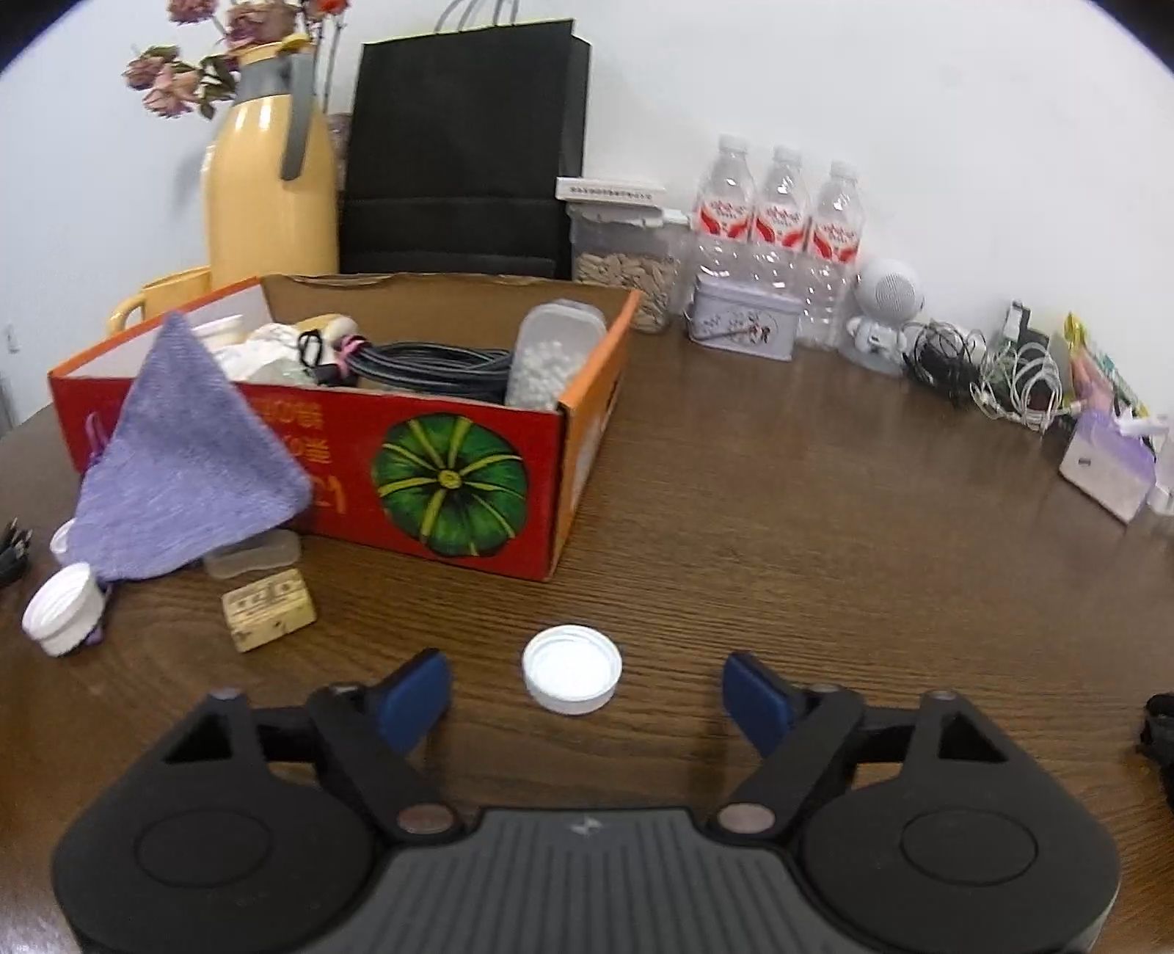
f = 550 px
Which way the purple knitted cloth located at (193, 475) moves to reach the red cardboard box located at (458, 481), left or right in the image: right.
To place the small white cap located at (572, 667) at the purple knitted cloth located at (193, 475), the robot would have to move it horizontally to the left in the image.
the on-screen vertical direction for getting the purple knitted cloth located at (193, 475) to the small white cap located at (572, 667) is down
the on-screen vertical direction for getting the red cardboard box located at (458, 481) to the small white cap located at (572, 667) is down
